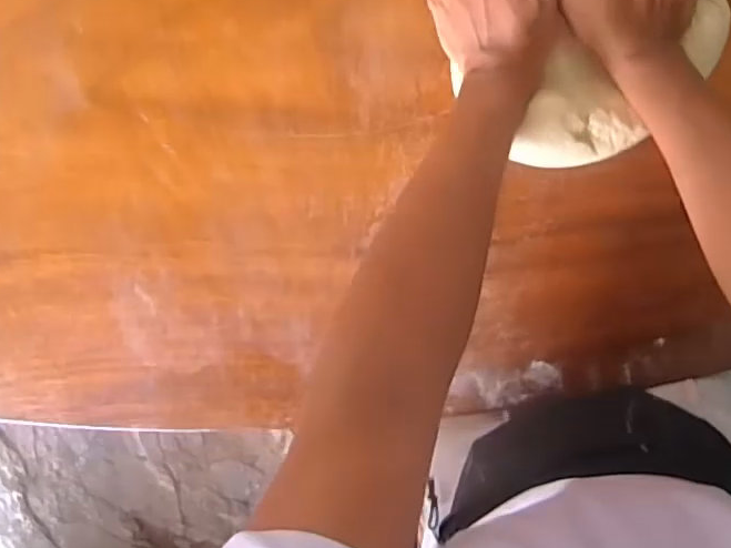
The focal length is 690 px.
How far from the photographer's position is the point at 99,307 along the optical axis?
706 mm

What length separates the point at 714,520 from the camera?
314 mm

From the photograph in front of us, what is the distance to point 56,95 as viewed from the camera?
60.9cm

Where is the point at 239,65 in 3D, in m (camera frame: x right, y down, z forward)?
(-0.110, -0.168, 0.548)

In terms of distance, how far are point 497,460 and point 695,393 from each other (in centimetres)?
21.4

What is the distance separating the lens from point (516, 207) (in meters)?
0.570

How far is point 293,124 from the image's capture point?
0.559 metres

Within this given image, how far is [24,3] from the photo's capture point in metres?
0.581

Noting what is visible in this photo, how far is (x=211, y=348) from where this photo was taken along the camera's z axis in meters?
0.701

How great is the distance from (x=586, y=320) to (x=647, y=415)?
11.4 centimetres

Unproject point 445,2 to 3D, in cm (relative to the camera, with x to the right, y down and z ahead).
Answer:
(5.3, -18.9, 45.0)

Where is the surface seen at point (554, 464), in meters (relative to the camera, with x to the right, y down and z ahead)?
(0.144, 0.159, 0.527)

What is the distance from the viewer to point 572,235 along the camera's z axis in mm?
568

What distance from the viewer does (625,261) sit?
56.9 cm
